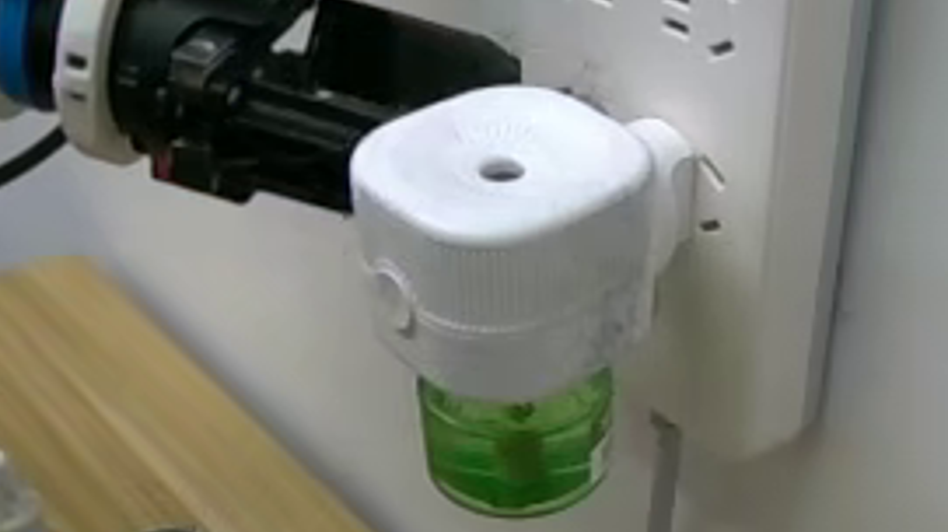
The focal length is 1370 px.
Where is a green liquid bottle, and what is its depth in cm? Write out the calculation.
Pixel: (501, 460)
Endpoints: (426, 452), (608, 442)
Size in pixels = √((608 − 426)² + (452 − 442)²) = 182 px
True size ≈ 4.1 cm
Distance = focal length × true size / size in pixels = 1370 × 4.1 / 182 = 30.9 cm
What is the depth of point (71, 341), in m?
0.698
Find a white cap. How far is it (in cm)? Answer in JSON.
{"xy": [522, 215], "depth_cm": 26.0}
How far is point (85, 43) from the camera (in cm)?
33.3
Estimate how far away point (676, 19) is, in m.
0.281
